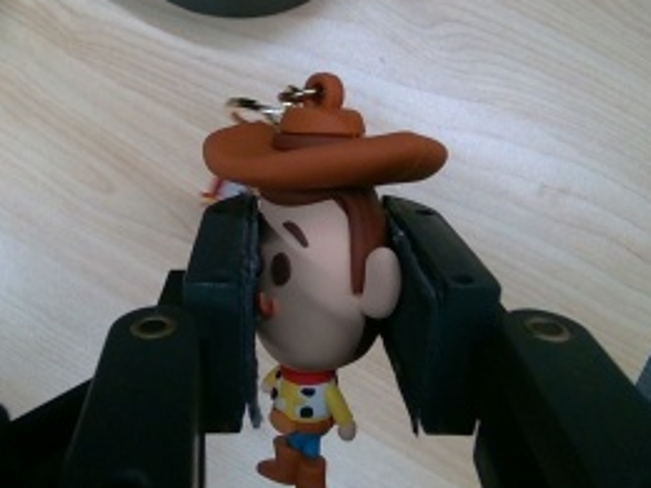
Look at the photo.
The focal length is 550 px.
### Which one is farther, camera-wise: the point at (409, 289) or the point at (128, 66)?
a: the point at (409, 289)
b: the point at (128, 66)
b: the point at (128, 66)

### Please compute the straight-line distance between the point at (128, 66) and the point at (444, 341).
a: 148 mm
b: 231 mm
b: 231 mm

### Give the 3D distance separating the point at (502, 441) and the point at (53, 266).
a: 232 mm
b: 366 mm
a: 232 mm

